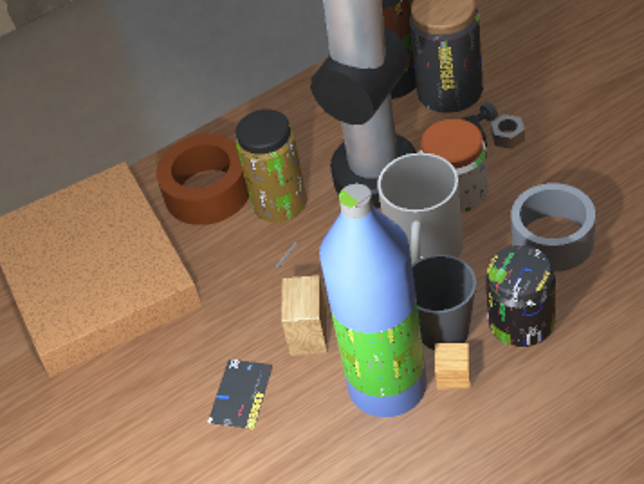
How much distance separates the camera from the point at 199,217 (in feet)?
5.30

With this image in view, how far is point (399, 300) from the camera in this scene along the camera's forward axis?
1270 millimetres

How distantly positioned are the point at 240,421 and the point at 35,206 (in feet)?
1.36

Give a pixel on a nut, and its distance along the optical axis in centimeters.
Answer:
(507, 125), 165.5 centimeters

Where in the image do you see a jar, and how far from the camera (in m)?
(271,165), 1.528 m

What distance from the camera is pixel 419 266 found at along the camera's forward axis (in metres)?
1.43

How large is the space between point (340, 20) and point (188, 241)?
1.211 feet

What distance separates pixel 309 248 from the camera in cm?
157.9

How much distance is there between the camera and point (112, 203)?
5.287ft

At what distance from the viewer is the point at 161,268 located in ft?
5.02

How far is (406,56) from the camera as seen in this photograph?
150.3 centimetres

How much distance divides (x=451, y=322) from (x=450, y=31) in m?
0.39

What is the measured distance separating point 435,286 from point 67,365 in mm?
438

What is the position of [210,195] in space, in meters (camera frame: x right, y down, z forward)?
(-0.138, -0.057, 1.592)

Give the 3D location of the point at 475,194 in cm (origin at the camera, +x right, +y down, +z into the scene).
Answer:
(18.5, -5.8, 155.9)

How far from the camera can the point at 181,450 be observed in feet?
4.64
